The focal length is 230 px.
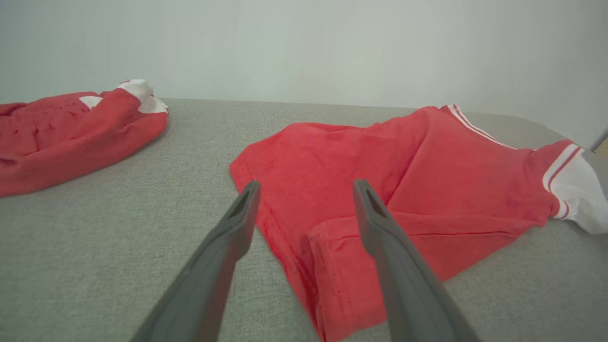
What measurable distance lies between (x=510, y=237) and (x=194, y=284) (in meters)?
0.259

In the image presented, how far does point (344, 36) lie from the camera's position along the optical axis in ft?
1.698

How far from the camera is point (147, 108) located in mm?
251

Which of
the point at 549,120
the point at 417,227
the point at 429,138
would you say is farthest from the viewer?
the point at 549,120

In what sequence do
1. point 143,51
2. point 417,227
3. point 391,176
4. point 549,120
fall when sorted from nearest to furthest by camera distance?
point 417,227 → point 391,176 → point 143,51 → point 549,120

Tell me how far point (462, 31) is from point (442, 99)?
0.175 m

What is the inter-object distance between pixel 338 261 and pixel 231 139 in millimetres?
200

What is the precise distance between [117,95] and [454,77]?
2.499ft

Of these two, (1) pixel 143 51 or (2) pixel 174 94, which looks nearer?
(1) pixel 143 51

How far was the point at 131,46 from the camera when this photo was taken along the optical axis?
0.444 meters

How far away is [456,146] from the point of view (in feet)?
0.889

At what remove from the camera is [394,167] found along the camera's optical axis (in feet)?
0.766

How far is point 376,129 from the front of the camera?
0.287 m

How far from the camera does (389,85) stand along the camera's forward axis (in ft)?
2.003

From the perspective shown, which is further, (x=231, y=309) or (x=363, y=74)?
(x=363, y=74)

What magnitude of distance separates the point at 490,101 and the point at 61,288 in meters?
0.987

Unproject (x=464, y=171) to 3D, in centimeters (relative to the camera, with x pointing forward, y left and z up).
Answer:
(26.1, -18.2, 1.1)

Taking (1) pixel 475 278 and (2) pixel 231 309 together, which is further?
(1) pixel 475 278

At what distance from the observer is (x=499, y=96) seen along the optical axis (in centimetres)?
70.2

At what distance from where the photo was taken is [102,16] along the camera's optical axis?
1.331ft

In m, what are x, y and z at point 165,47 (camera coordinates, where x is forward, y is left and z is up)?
(0.458, 0.290, 0.275)

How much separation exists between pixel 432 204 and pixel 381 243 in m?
0.168

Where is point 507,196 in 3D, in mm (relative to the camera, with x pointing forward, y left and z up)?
(238, -213, -17)
